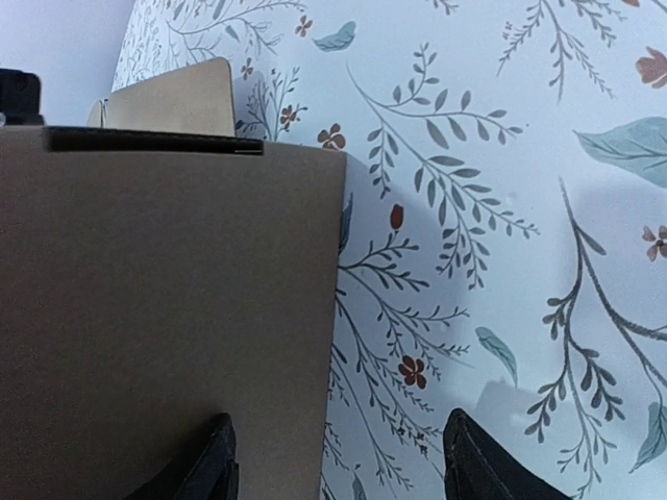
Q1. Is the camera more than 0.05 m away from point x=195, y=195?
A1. yes

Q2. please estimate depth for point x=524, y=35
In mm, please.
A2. ~89 mm

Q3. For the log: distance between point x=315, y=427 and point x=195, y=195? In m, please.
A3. ~0.138 m

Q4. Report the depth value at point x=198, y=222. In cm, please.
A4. ~8.1 cm

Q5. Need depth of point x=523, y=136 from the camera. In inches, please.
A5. ~3.8 in

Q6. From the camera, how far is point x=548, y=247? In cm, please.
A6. ~9.5 cm

